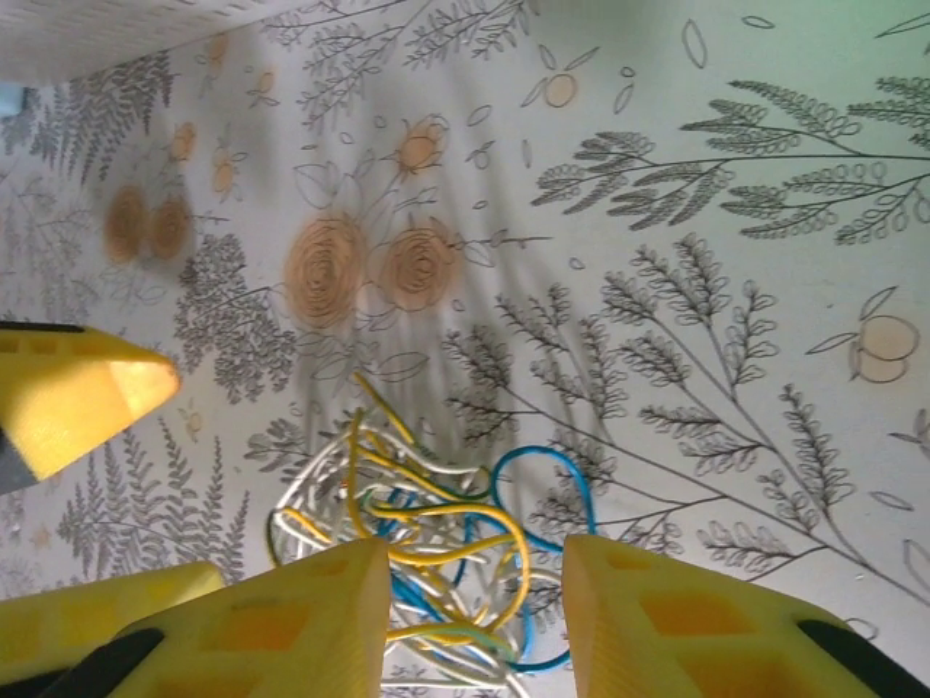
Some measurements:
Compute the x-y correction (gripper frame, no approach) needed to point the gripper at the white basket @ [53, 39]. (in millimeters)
left: 175, up: 89
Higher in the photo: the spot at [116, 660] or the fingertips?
the fingertips
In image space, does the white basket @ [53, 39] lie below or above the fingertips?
above
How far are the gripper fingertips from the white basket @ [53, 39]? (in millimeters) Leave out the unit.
281
